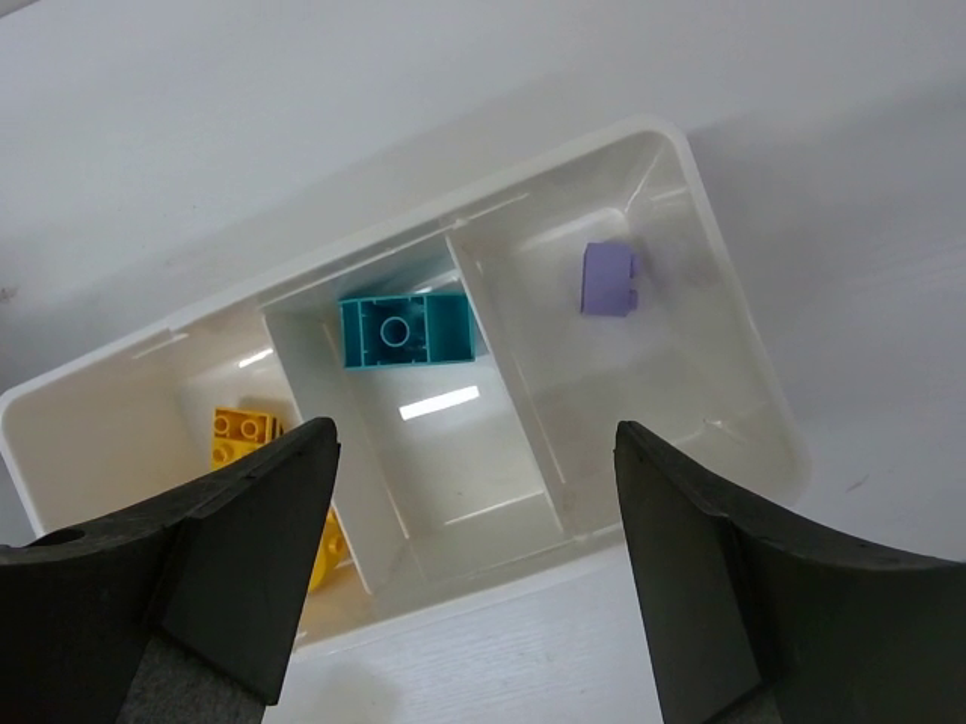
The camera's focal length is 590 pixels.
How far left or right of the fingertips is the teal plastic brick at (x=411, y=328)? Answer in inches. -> Left: 1.3 inches
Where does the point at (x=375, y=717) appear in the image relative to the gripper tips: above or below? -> Below
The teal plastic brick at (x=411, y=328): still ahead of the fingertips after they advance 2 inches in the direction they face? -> Yes
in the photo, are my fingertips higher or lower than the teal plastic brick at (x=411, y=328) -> Lower
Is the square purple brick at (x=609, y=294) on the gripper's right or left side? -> Right
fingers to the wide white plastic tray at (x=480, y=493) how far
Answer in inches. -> About 6.5 inches
